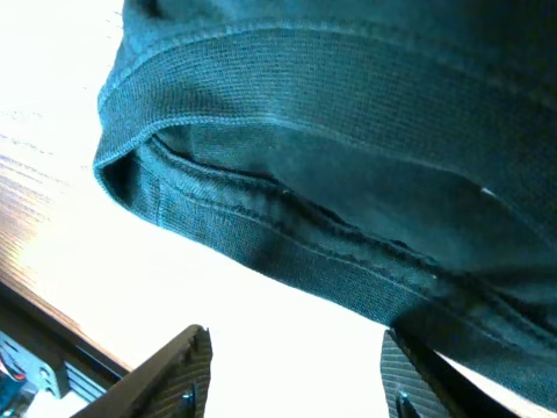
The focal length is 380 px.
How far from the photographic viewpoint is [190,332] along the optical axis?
8.6cm

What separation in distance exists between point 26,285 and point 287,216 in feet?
0.954

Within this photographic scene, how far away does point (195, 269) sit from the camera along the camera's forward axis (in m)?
0.184

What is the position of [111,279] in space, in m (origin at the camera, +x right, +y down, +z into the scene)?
(-0.099, 0.042, 0.229)

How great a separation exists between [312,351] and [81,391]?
0.238m

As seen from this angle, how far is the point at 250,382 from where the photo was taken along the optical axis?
0.218m

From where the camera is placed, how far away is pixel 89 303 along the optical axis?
26.3cm

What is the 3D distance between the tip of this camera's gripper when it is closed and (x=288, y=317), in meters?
0.077

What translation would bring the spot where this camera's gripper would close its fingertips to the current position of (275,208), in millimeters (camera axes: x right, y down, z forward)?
(-5, -35, 2)

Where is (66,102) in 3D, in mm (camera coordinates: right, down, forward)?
(-90, -45, 163)

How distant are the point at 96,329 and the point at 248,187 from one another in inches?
9.55

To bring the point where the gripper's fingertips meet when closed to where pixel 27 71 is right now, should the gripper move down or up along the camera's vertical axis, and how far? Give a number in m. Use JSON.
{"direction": "up", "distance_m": 0.093}

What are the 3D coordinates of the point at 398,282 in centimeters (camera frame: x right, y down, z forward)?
(2.9, 1.8, 9.0)

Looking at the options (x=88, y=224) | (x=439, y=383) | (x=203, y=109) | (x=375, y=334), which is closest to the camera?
(x=439, y=383)

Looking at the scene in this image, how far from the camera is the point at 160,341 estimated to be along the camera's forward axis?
24.4 centimetres

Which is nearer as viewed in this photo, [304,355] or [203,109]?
[203,109]

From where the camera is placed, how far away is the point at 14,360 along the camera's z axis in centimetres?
31.4

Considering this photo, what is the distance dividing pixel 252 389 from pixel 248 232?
0.517 ft

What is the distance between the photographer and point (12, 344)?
29.6 cm

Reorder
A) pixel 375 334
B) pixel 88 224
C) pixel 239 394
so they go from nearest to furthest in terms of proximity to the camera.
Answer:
1. pixel 375 334
2. pixel 88 224
3. pixel 239 394

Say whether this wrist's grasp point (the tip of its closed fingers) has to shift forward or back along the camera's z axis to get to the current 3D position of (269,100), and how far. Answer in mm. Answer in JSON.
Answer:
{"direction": "back", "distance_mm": 19}

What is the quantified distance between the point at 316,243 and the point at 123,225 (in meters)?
0.130

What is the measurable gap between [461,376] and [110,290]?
0.728ft

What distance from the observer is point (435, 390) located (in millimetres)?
60

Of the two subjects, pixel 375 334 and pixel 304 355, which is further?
pixel 304 355

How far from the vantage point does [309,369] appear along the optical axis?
0.184m

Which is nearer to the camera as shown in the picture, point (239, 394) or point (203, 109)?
point (203, 109)
